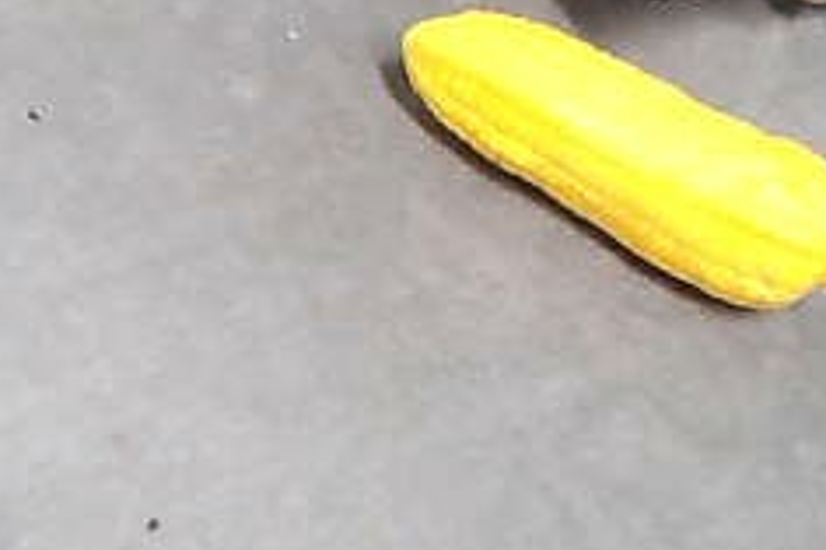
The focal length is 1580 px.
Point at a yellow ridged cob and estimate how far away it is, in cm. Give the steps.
Pixel: (722, 201)
Edges: (592, 222), (662, 81)
Size in pixels = √((662 - 592)² + (222 - 81)²) = 157 px
Actual size ≈ 4.3 cm
Depth = focal length × actual size / size in pixels = 1580 × 4.3 / 157 = 43.3 cm
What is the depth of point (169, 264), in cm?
43.0
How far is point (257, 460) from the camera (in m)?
0.40
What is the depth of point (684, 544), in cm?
39.9
